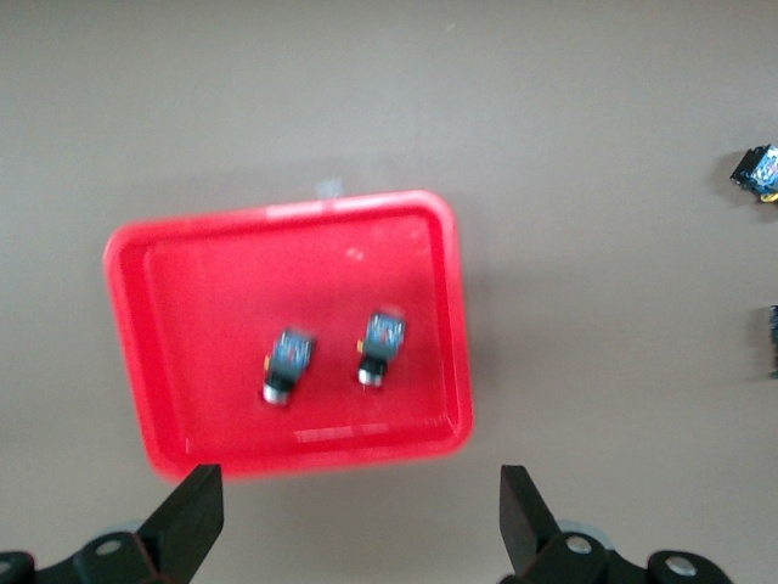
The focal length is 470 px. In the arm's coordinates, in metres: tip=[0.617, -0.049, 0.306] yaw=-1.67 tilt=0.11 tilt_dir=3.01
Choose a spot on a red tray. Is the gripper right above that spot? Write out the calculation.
Red tray: at (207, 286)
Going straight down, the gripper lands at: (383, 297)
Gap right in the image ≈ -0.177 m
Gap up in the image ≈ 0.015 m
Image right, in the arm's axes = (cos(yaw), sin(yaw)) = (cos(-1.67), sin(-1.67)) = (-0.099, -0.995)
Image up, in the arm's axes = (-sin(yaw), cos(yaw)) = (0.995, -0.099)
Move = gap right × image right + gap up × image up = -0.177 × (-0.099, -0.995) + 0.015 × (0.995, -0.099) = (0.032, 0.175) m
New position = tip + move = (0.617, -0.049) + (0.032, 0.175) = (0.649, 0.126) m
Length of the move = √(0.032² + 0.175²) = 0.178 m
Lined up (within 0.02 m)? 0.178 ≥ 0.02, so no
